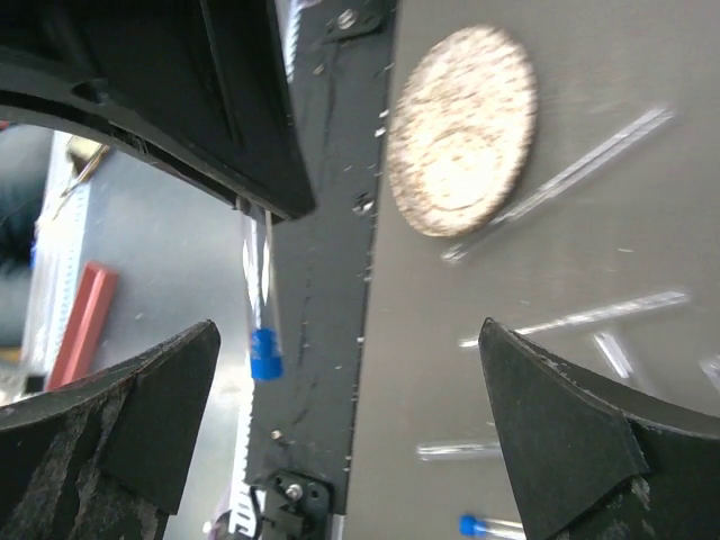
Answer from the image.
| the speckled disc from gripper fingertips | 25.9 cm |
